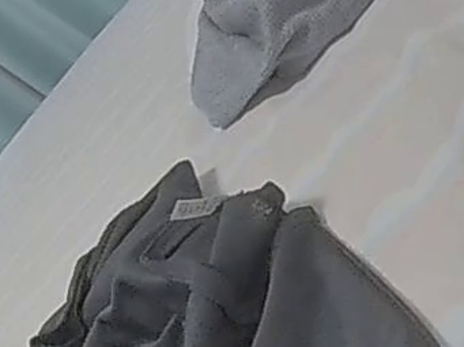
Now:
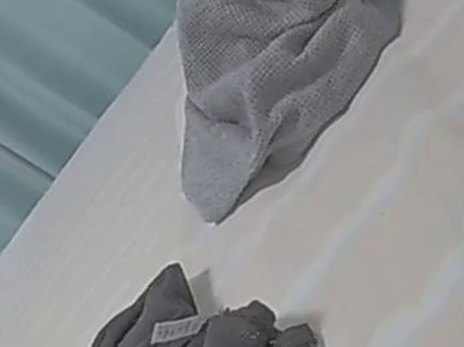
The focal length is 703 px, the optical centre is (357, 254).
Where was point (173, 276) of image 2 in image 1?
[183, 172]
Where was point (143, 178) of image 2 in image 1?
[148, 88]
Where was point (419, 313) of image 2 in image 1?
[413, 194]
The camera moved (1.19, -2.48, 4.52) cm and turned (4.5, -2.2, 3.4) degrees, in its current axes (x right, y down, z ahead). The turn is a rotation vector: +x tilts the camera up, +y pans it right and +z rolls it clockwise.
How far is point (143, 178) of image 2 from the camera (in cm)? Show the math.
Same point in image 1: (148, 88)
Lens distortion: too large to triangulate
Depth by eye ≈ 70.9 cm
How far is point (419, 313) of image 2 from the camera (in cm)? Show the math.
Same point in image 1: (413, 194)
Lens distortion: small
Corrected for the turn = (413, 194) rotated by (-4.5, 2.2, -3.4) degrees = (438, 245)
Disparity in y = 245 − 313 = -68 px
Pixels from centre = 245 − 254 = -9 px
Depth = (focal length × move down − pixels from centre × move ahead) ÷ disparity = (703 × (-2.48) − (-9) × 4.52) ÷ (-68) = (-1743.44 − (-40.68)) ÷ (-68) = -1702.76 ÷ (-68) = 25.0 cm
